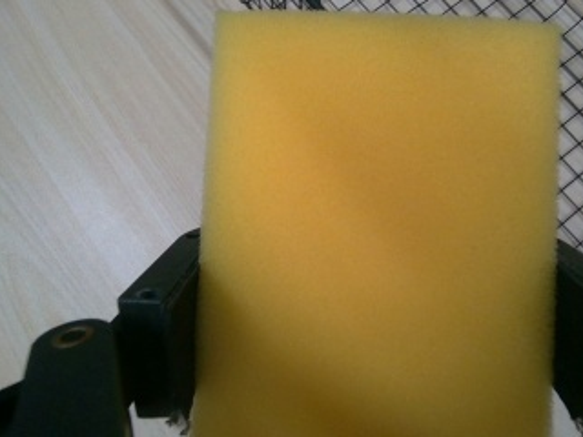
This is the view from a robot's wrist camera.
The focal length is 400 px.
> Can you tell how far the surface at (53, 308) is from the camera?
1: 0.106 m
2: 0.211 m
2
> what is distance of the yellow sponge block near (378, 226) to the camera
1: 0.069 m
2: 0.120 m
1
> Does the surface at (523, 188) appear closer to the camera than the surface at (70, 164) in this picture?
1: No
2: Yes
2
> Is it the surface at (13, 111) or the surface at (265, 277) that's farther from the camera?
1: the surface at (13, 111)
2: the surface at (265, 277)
1
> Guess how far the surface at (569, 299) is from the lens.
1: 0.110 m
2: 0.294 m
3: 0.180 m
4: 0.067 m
4
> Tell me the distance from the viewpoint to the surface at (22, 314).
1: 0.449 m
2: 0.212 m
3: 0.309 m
2
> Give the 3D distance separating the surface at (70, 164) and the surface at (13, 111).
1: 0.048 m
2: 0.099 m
1
